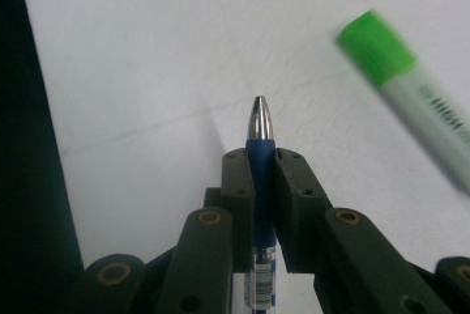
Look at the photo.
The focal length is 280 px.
> how long is the bright green cap
Give it in centimeters. No need to be exact. Don't use digits.
four centimetres
> Q: distance between the bright green cap at pixel (x=371, y=42) and the pen at pixel (x=260, y=143) in centimeters? No need to be exact. Don't use digits.
ten centimetres
> Who is nearer to the camera, the pen at pixel (x=260, y=143) or the bright green cap?
the pen
